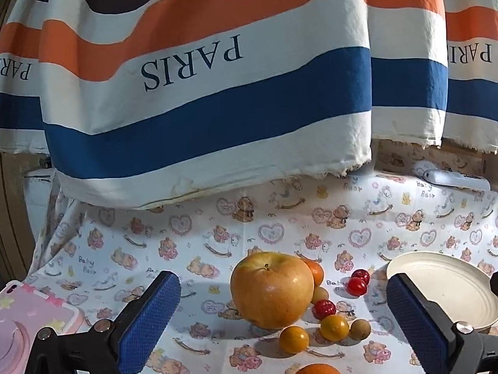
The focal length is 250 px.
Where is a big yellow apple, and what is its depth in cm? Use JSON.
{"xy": [270, 284], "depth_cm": 20.7}
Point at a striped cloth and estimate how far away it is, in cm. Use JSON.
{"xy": [175, 68], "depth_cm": 23.1}
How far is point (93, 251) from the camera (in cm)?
29.5
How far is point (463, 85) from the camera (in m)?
0.299
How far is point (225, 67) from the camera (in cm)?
23.2
